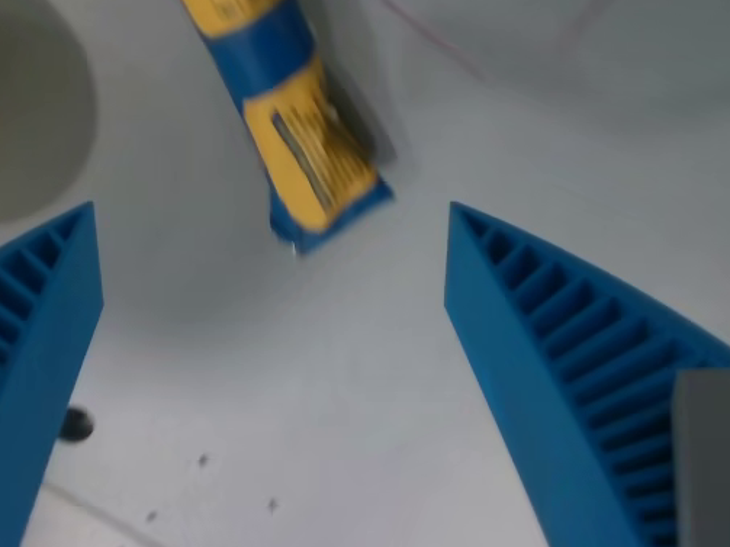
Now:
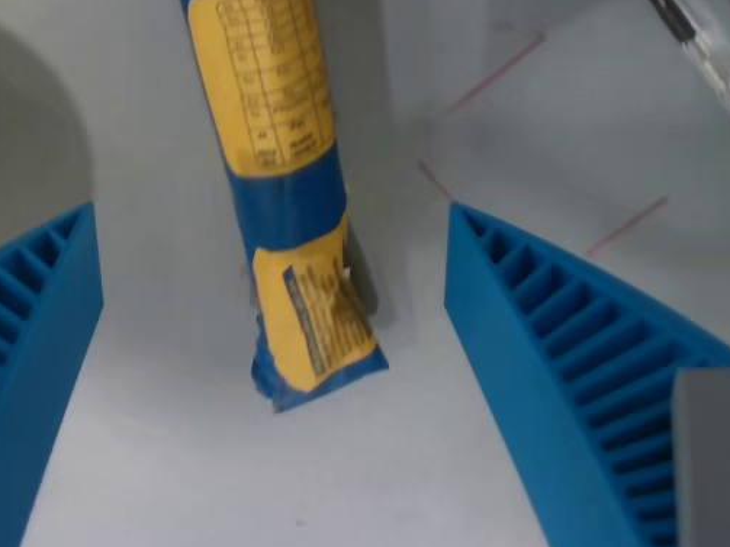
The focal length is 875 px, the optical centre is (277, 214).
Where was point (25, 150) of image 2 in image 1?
[29, 68]
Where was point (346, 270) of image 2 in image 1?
[332, 110]
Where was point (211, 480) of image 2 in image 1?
[268, 344]
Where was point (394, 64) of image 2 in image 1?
out of view
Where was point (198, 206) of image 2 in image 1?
[191, 86]
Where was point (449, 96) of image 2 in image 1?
out of view
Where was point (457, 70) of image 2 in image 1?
out of view
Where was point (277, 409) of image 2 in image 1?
[299, 253]
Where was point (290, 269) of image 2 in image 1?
[276, 112]
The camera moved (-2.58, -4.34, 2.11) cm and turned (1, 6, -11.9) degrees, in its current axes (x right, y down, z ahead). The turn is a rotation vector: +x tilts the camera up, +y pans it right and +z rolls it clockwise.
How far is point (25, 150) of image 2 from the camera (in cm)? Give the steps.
Match in image 1: (29, 68)
Lens distortion: small
With the camera's turn undone = (29, 68) rotated by (-1, -6, 11.9) degrees = (-36, 20)
Parallax in y = 20 - 150 = -130 px
Pixels from centre = 20 - 214 = -194 px
Depth = (focal length * move down - pixels from centre * move ahead) / parallax = (875 * (-4.34) - (-194) * 2.11) / (-130) = (-3797.5 - (-409.34)) / (-130) = -3388.16 / (-130) = 26.1 cm
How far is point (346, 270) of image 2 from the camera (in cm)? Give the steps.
Match in image 1: (332, 110)
Lens distortion: small
With the camera's turn undone = (332, 110) rotated by (-1, -6, 11.9) degrees = (260, 130)
Parallax in y = 130 - 270 = -140 px
Pixels from centre = 130 - 214 = -84 px
Depth = (focal length * move down - pixels from centre * move ahead) / parallax = (875 * (-4.34) - (-84) * 2.11) / (-140) = (-3797.5 - (-177.24)) / (-140) = -3620.26 / (-140) = 25.9 cm
